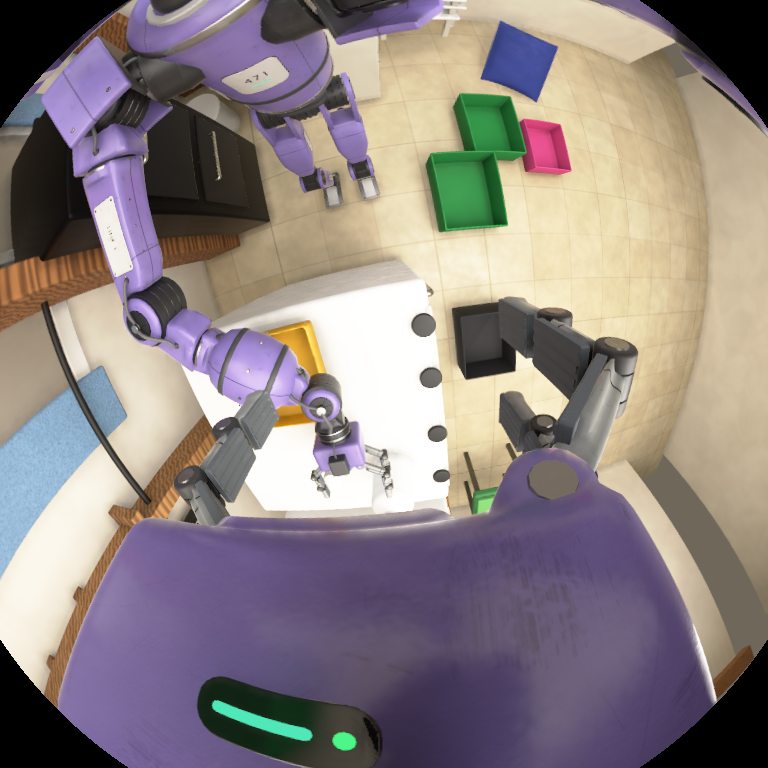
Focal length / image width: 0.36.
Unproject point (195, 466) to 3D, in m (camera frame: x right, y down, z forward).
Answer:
(-0.078, 0.034, 0.093)

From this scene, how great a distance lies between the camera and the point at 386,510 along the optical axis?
625mm

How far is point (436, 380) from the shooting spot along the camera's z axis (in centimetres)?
64.3

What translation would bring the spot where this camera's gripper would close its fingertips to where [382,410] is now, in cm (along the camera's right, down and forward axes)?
(-0.3, 6.6, 55.5)

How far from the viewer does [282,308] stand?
59.0cm

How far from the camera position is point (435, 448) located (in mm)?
761

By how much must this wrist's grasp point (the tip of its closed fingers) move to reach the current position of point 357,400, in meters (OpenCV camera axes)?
(-0.065, 0.040, 0.543)

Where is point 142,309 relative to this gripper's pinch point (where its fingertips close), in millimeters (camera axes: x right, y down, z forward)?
(-357, -111, 145)

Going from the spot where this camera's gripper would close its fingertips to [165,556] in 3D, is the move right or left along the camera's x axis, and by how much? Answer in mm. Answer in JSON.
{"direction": "left", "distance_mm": 32}

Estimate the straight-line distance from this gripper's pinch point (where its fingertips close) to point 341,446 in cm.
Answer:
35.8

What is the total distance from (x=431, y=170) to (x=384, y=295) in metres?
1.052

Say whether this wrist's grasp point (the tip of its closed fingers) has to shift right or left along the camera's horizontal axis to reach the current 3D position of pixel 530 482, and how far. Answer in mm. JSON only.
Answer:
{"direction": "right", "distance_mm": 21}

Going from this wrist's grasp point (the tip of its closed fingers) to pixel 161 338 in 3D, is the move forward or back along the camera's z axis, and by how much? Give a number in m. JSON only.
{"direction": "forward", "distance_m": 0.191}

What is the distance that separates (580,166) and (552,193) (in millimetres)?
350

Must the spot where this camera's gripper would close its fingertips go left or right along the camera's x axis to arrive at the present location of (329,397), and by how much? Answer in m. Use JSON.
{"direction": "left", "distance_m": 0.086}

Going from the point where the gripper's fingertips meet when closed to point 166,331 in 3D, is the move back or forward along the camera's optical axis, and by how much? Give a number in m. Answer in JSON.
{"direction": "forward", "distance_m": 0.190}

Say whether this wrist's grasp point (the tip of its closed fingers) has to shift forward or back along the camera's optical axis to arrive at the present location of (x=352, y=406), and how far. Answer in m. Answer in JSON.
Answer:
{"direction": "forward", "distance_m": 0.551}

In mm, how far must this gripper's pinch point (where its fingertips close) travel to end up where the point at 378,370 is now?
504

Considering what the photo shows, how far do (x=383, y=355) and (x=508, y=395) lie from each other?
0.500m

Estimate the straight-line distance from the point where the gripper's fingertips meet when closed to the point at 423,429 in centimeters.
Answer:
60.4
